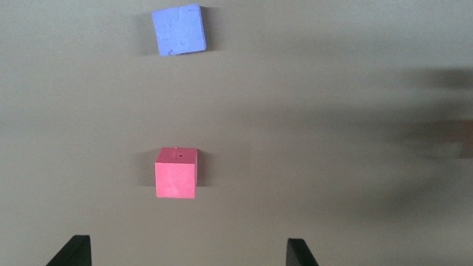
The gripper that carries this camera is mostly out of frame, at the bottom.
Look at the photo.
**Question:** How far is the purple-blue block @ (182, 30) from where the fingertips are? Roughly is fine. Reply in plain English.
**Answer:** The straight-line distance between the gripper tips and the purple-blue block @ (182, 30) is 13 in.

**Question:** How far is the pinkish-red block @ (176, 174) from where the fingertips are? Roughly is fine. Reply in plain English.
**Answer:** The straight-line distance between the gripper tips and the pinkish-red block @ (176, 174) is 13 in.

